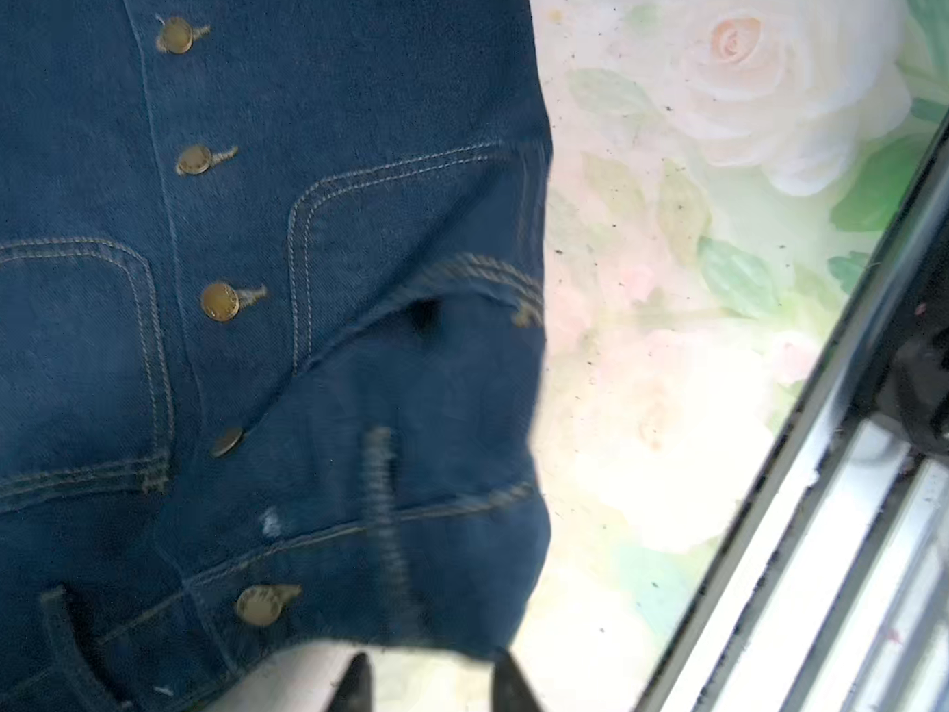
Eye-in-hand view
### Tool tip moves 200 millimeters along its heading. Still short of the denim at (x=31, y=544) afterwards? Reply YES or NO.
NO

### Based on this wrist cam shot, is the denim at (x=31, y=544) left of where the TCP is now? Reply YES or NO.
YES

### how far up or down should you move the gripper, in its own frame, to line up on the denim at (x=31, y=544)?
41 millimeters down

